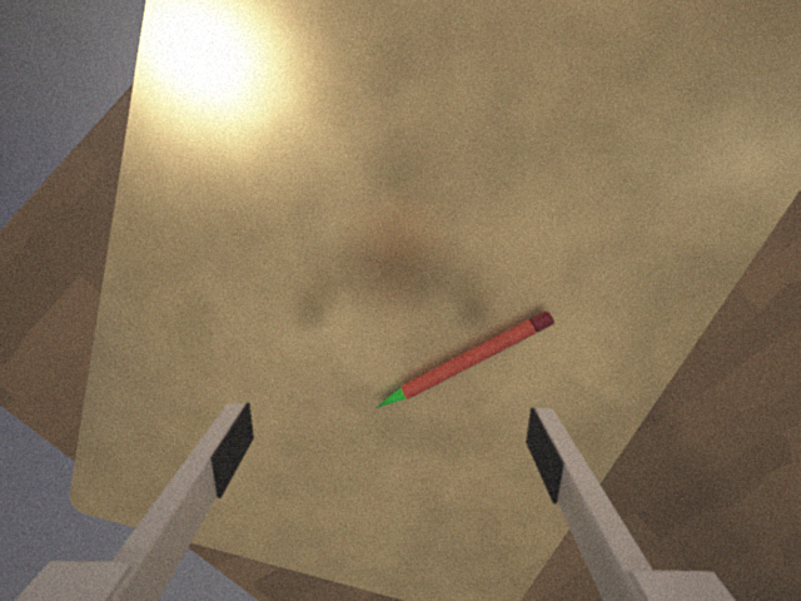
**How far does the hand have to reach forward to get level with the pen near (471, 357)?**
4.9 cm.

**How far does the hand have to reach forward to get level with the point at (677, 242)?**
5.7 cm.

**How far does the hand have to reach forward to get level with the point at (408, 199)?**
5.6 cm.

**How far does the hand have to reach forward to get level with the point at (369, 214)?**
5.6 cm.

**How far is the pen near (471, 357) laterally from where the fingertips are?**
Right 3.7 cm.

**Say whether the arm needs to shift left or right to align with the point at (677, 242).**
Right.

